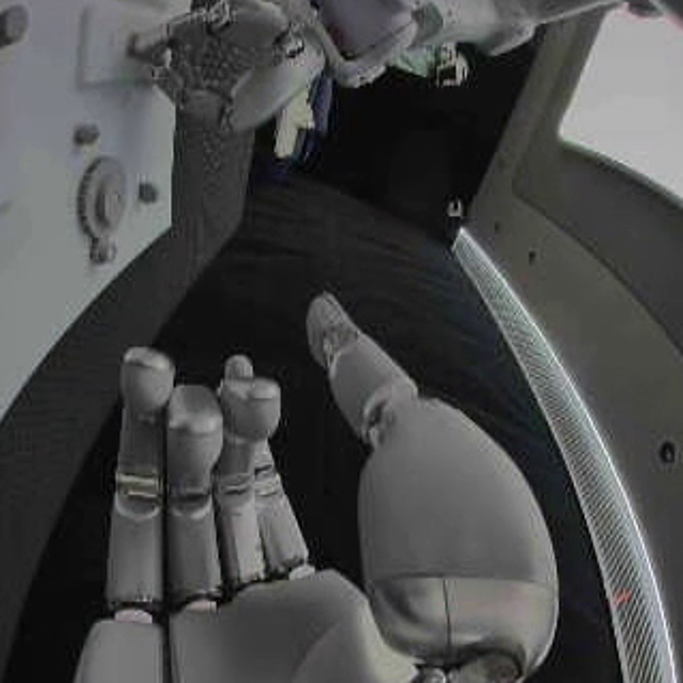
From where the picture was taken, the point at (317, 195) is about 2583 millimeters away.
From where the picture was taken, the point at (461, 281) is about 2596 millimeters away.
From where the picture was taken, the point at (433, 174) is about 2860 millimeters away.
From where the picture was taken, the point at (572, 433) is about 1323 millimeters away.
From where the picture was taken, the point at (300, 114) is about 1559 millimeters away.
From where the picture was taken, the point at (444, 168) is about 2833 millimeters away.
